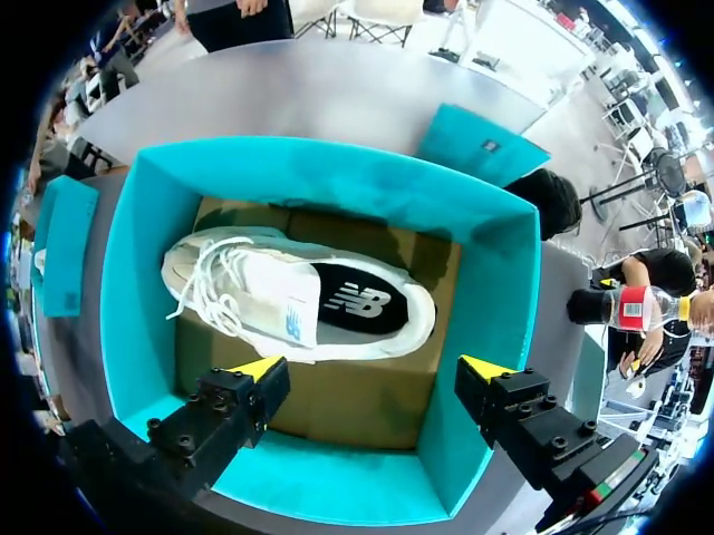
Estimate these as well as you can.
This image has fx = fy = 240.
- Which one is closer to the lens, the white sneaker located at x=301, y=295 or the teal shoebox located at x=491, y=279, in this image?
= white sneaker
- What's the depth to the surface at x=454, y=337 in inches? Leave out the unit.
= 9.8
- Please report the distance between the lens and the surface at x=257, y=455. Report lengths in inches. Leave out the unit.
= 7.0
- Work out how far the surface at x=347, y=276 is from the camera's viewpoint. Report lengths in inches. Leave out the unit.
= 8.5
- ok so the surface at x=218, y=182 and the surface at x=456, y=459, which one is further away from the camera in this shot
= surface at x=218, y=182
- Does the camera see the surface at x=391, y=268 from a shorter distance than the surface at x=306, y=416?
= yep
